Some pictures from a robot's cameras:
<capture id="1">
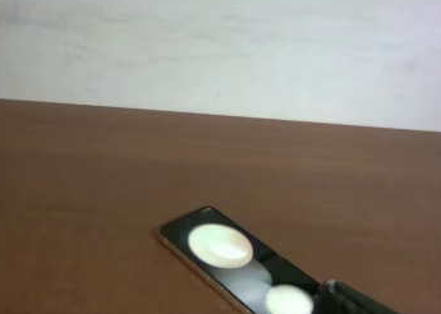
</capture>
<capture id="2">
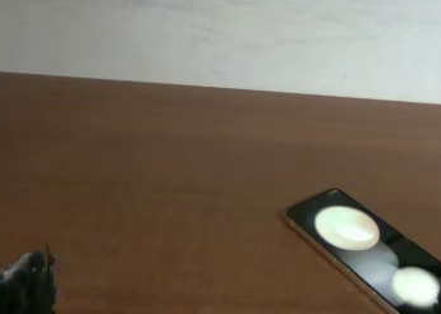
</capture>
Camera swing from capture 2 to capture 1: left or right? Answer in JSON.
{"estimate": "right"}

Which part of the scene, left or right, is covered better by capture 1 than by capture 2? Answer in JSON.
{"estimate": "right"}

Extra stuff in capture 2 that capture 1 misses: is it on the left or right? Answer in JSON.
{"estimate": "left"}

